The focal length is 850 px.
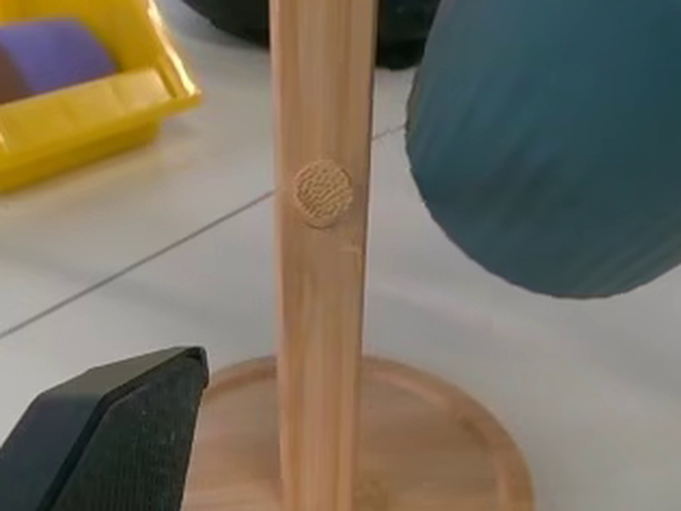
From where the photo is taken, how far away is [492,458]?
26.0 centimetres

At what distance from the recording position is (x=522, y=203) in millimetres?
152

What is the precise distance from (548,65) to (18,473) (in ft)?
0.295

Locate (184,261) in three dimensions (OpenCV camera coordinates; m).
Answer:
(-0.066, 0.003, 0.376)

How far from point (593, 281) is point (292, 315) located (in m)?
0.072

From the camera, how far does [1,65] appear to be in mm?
467

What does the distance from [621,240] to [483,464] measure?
0.426ft

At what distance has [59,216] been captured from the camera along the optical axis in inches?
16.13

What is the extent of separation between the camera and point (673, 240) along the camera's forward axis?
14.7cm

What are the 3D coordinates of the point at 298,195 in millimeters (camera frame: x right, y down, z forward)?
(-9, -13, 185)

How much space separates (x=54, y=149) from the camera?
0.416 metres

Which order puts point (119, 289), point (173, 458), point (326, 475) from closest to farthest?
point (173, 458) < point (326, 475) < point (119, 289)

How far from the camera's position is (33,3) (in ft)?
1.713

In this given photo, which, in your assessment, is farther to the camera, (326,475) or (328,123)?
(326,475)

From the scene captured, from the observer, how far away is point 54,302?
1.147ft

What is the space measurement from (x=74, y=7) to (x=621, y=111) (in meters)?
0.440

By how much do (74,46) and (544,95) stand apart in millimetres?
397

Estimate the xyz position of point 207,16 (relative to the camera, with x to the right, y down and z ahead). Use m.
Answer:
(-0.089, -0.164, 0.604)

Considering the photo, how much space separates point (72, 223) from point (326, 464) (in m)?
0.220

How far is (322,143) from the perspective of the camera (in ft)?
0.595

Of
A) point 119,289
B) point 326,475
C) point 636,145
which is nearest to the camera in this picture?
point 636,145

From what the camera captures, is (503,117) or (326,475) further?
(326,475)

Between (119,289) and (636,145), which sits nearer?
(636,145)
